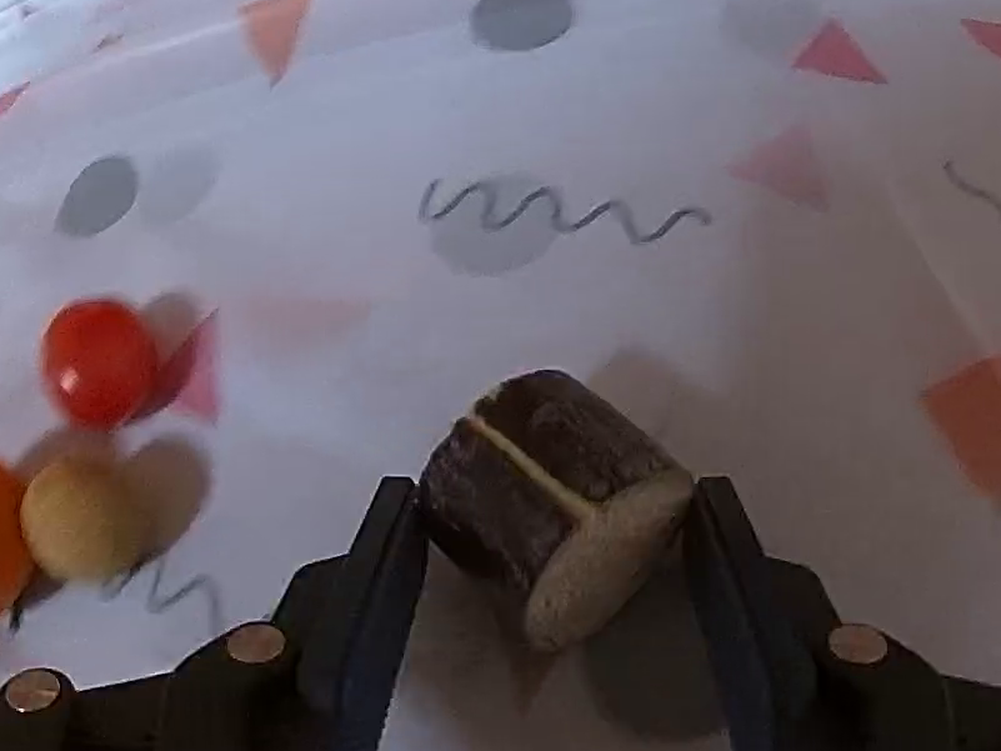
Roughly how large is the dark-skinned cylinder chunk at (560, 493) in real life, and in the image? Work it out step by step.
True size ≈ 3.1 cm
Edge pixels: (478, 576), (632, 423)
Size in the image = √((632 - 478)² + (576 - 423)²) = 217 px
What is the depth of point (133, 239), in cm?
19.0
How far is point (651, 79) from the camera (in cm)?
19.6
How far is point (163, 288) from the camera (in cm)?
17.8
